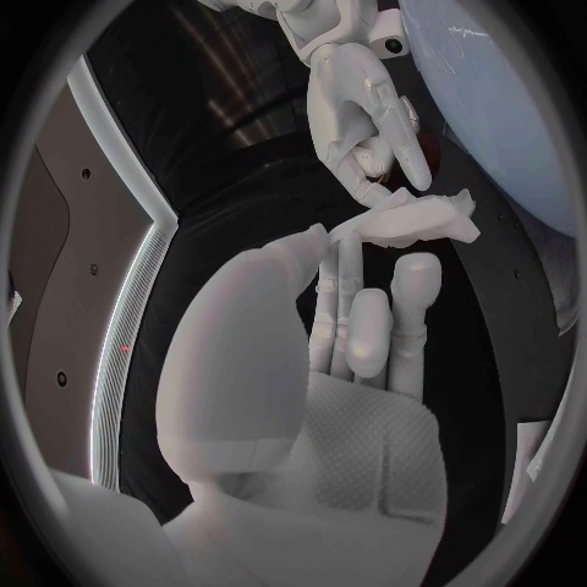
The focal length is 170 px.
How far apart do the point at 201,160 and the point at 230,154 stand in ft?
0.738

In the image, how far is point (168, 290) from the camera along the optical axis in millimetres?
945

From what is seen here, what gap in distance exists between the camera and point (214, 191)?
1.122 meters

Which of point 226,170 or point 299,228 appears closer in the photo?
point 299,228

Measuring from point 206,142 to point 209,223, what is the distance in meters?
0.452

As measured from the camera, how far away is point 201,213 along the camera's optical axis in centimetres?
113.5

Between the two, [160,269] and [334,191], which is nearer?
[334,191]

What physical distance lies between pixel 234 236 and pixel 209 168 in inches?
22.19

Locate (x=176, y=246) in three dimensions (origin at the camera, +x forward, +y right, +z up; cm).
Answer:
(111.2, -94.7, 32.9)

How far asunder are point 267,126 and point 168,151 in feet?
2.354

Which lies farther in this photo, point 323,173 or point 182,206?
point 182,206

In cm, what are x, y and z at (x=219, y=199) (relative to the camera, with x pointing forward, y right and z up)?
(108.9, -56.3, 58.6)

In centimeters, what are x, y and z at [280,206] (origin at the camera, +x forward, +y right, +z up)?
(82.5, -7.4, 38.7)

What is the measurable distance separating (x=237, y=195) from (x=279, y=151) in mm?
370

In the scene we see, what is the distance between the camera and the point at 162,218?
1.063m

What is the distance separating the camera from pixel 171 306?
2.870ft

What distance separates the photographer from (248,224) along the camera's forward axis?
0.861 meters

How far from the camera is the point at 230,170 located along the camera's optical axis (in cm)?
101.4

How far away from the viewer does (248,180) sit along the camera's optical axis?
3.396ft

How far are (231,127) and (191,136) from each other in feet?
0.919

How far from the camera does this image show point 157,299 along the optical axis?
3.152ft
